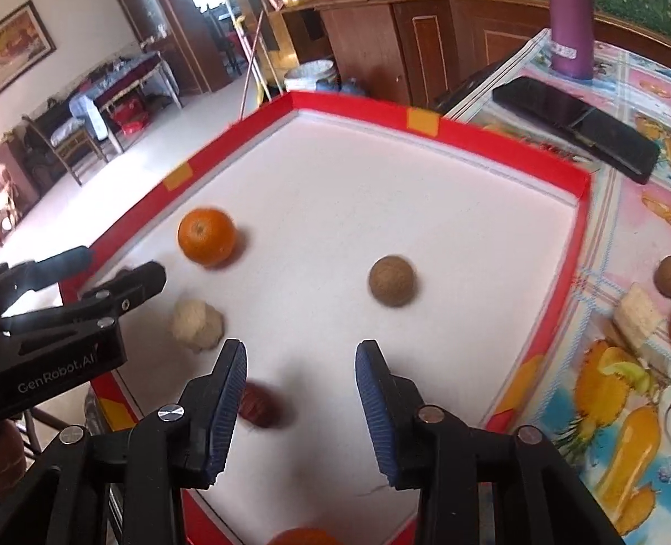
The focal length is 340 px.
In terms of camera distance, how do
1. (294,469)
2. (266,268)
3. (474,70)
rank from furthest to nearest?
(474,70), (266,268), (294,469)

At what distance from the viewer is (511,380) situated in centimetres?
13.1

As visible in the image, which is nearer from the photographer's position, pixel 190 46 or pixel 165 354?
pixel 165 354

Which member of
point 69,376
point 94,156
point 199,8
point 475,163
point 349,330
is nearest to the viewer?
point 69,376

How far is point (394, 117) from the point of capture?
23.5 centimetres

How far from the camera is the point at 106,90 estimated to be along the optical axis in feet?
7.723

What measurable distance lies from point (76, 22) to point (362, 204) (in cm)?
520.0

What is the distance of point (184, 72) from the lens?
3.016 meters

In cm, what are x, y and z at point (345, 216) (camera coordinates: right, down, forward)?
(0.6, -3.4, 20.6)

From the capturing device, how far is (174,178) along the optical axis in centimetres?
23.7

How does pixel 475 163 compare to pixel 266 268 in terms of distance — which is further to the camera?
pixel 475 163

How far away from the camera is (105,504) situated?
0.172ft

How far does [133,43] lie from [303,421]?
5.300m

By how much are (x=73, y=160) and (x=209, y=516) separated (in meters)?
3.731

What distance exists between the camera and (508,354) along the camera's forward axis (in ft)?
0.455

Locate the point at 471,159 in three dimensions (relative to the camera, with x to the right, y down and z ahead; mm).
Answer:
(96, -76, 214)

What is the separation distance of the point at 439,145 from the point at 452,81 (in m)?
1.354

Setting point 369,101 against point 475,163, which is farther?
point 369,101

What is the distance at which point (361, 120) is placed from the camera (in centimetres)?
25.8

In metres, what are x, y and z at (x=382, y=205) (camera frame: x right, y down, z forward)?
(0.029, -0.041, 0.206)

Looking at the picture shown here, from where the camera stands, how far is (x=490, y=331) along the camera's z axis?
147 mm

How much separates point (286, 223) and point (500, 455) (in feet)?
0.580

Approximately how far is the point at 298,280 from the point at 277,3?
6.252ft
